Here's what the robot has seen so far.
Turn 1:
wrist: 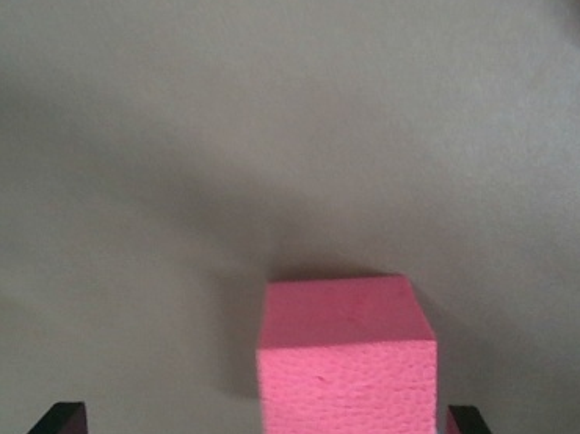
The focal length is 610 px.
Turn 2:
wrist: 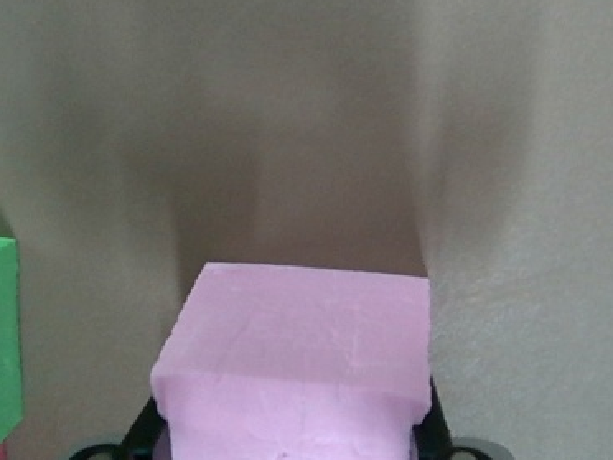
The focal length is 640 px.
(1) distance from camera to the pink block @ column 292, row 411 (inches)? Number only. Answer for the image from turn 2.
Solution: 5.4
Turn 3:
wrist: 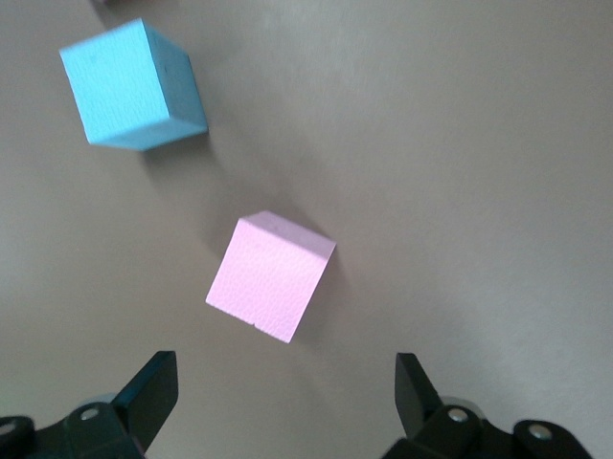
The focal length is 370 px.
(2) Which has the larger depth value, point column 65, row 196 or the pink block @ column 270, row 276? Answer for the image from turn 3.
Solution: point column 65, row 196
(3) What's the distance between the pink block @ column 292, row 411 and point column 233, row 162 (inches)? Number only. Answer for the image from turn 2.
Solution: 2.8
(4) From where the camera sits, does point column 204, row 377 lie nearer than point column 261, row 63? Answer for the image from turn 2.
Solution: Yes.
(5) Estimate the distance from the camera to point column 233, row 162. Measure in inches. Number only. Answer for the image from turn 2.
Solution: 7.0
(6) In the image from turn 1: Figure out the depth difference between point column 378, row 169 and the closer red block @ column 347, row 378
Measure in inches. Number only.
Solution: 1.8
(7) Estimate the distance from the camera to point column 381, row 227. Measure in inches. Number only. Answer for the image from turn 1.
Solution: 10.0
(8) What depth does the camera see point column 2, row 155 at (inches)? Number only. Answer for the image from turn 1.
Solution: 9.8
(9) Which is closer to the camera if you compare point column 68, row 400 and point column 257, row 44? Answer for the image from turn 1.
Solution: point column 257, row 44
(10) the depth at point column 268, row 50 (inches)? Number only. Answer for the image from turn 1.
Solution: 9.2
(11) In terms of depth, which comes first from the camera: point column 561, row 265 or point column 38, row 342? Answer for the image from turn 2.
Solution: point column 561, row 265
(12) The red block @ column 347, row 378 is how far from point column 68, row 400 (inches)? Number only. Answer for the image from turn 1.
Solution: 5.7
